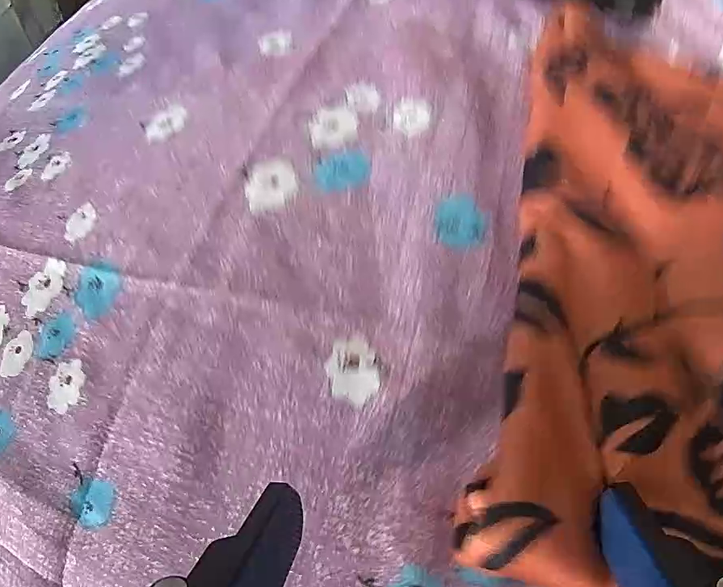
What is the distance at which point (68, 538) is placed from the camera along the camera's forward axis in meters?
0.125

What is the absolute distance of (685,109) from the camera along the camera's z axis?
7.78 inches

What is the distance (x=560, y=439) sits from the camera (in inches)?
4.44

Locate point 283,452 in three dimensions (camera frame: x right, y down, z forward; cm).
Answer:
(-2.4, 4.6, 14.2)

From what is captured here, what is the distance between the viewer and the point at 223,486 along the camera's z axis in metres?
0.134

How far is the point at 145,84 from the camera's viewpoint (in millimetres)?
278

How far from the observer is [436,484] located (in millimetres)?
136

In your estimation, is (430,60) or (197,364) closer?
(197,364)

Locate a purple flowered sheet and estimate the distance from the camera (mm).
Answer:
[190,306], 174 mm

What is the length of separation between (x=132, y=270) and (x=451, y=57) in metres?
0.194

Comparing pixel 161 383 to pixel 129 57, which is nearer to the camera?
pixel 161 383

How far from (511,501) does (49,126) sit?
32.6cm

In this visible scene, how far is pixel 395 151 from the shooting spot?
0.218 m

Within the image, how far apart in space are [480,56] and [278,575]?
25.7 cm

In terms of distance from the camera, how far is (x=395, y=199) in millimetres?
202

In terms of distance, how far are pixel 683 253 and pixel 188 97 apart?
26.2 cm

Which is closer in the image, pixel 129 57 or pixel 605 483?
pixel 605 483

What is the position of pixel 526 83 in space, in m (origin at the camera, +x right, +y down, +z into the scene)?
(0.078, -0.109, 0.226)
